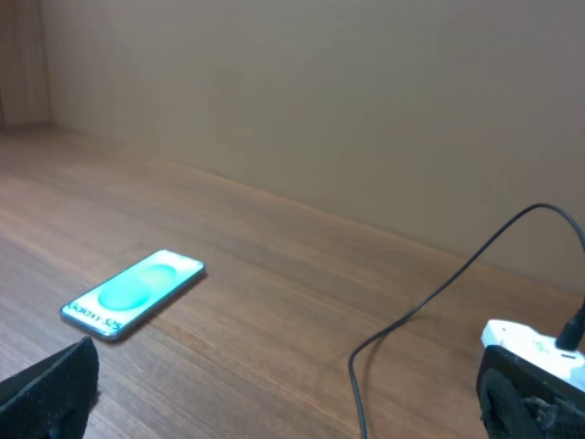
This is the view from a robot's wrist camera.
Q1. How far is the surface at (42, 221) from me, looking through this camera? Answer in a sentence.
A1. The estimated depth of the surface at (42, 221) from the camera is 51.7 centimeters.

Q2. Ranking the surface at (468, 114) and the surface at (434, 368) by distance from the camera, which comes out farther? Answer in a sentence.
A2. Comparing the surface at (434, 368) and the surface at (468, 114), the more distant object is the surface at (468, 114).

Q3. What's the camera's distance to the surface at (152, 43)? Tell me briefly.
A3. The depth of the surface at (152, 43) is 74.5 centimeters.

